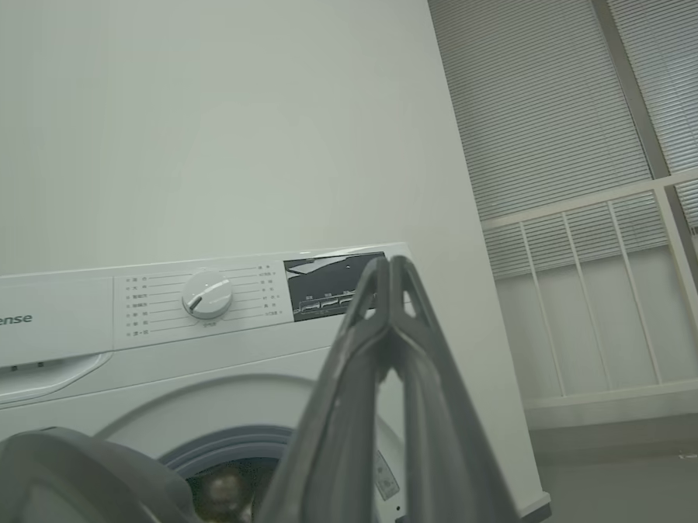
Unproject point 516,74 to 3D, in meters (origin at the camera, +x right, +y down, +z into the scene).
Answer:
(0.838, -0.943, 1.788)

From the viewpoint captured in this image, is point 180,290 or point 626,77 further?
point 626,77

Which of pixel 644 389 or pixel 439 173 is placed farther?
pixel 644 389

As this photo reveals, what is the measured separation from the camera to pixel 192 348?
1.528 feet

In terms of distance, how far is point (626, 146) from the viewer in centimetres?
156.0

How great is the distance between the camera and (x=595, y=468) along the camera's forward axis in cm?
142.0

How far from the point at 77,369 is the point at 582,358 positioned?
75.01 inches

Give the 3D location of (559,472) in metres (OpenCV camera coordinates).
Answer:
(0.857, 0.873, 1.481)

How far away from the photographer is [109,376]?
43.4cm

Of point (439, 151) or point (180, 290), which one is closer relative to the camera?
point (180, 290)

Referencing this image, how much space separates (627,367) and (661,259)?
1.671 ft

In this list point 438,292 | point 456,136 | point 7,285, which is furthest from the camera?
point 456,136

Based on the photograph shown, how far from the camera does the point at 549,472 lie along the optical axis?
1.52 m

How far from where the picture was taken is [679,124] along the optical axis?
146.3 cm

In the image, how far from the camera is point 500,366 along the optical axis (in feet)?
4.22

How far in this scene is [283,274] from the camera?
20.68 inches

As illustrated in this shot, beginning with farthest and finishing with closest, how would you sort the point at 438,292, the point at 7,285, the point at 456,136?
the point at 456,136 → the point at 438,292 → the point at 7,285

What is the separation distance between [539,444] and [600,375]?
437 millimetres

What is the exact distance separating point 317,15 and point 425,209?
65.6 cm

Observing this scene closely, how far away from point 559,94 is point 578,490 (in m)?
1.71

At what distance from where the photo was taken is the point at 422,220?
3.853 ft

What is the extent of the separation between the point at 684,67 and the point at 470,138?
0.99 m

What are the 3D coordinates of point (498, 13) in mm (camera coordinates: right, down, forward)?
(765, -1292, 1830)
